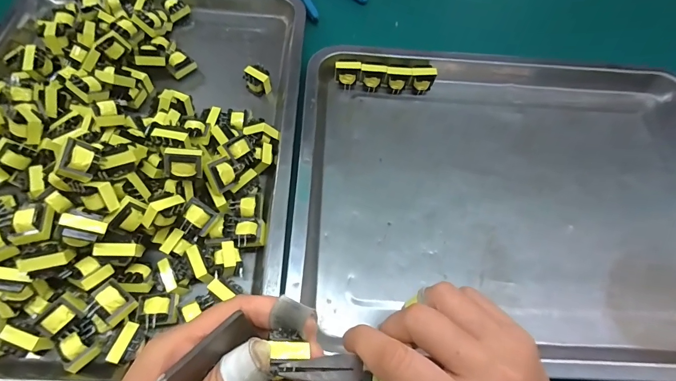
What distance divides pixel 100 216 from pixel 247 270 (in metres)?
0.10

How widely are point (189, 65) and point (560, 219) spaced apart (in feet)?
1.22

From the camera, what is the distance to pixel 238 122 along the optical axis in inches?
12.05

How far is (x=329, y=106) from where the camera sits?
1.120 feet

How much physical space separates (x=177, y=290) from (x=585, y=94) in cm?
43.7

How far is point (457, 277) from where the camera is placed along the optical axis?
27.7 centimetres

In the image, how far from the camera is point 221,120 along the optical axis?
30.3 cm

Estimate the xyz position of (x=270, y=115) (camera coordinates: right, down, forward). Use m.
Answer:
(-0.064, -0.071, 0.336)

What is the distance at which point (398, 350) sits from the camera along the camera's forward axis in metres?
0.16

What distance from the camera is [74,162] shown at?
22.2 centimetres

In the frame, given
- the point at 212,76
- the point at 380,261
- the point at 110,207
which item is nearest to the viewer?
the point at 110,207

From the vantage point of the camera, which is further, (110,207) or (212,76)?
(212,76)

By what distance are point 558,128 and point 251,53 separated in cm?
32.1

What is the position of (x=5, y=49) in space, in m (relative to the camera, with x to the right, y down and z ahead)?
(-0.320, -0.135, 0.339)

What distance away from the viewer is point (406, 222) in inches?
11.63

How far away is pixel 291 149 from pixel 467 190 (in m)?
0.16

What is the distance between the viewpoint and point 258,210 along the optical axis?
10.66 inches

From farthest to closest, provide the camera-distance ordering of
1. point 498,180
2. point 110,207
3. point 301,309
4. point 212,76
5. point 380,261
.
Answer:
1. point 212,76
2. point 498,180
3. point 380,261
4. point 110,207
5. point 301,309

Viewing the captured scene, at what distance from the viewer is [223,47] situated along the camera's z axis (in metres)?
0.37

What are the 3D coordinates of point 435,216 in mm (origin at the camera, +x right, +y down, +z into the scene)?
(83, 23, 300)

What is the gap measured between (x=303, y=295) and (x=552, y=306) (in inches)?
7.47

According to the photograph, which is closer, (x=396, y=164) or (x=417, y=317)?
(x=417, y=317)
